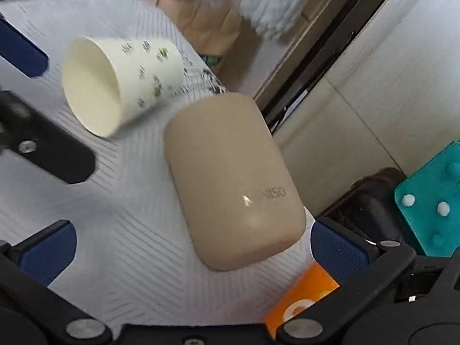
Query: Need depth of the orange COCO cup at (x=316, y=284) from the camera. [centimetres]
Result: 21.2 cm
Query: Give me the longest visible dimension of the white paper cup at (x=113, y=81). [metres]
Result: 0.094 m
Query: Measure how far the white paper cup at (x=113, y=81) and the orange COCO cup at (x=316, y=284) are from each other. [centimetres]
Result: 19.8 cm
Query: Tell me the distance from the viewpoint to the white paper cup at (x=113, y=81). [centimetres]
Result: 26.0 cm
